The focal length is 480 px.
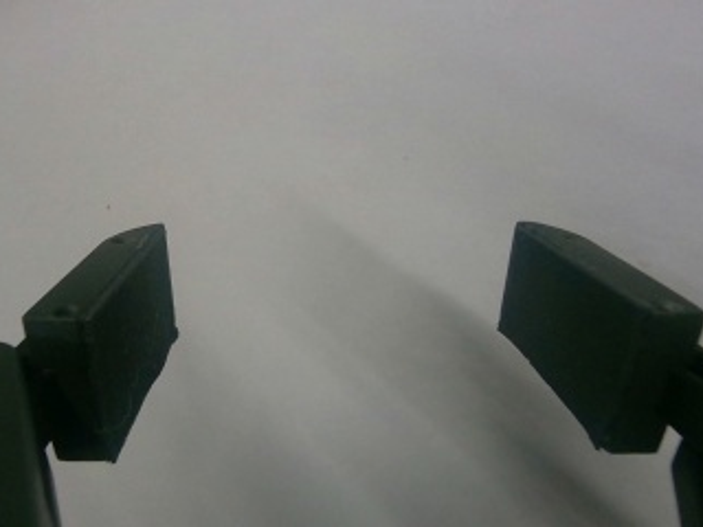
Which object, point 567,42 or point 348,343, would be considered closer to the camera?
point 348,343

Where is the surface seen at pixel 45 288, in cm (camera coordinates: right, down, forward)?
(-11.2, 0.9, 16.4)

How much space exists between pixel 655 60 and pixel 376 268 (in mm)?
105

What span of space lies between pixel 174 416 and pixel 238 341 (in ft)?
0.094

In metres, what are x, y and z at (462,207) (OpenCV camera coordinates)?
(0.032, -0.017, 0.146)

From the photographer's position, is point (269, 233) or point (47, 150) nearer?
point (269, 233)

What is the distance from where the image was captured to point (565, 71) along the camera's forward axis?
15.8 cm

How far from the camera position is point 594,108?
0.492 feet

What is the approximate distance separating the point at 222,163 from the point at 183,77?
0.054 metres

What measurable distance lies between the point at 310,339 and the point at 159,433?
0.053m

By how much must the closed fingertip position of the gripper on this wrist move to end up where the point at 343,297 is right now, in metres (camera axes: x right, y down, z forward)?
(0.000, 0.004, 0.029)

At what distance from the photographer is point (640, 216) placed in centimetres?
13.4

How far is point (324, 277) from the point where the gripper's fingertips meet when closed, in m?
0.033

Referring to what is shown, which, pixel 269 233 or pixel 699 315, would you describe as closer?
pixel 699 315

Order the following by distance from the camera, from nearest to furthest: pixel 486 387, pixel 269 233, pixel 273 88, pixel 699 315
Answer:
pixel 699 315 < pixel 486 387 < pixel 269 233 < pixel 273 88

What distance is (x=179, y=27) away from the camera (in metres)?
0.210

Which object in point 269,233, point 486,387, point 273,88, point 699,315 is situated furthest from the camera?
point 273,88

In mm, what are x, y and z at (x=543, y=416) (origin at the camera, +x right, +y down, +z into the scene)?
(45, 36, 119)

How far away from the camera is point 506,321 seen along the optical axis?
4.29 inches

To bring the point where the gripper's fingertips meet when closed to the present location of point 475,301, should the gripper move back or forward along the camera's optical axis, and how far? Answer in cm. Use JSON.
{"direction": "forward", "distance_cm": 2.1}

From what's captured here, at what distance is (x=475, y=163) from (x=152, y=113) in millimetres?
131

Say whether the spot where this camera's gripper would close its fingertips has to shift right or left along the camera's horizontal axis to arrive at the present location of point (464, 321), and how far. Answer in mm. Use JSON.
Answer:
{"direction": "right", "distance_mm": 32}

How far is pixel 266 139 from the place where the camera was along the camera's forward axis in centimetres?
17.2

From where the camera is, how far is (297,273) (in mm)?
147

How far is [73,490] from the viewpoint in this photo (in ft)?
0.436

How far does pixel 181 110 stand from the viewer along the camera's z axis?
18.8 centimetres

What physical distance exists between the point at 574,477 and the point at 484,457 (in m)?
0.019
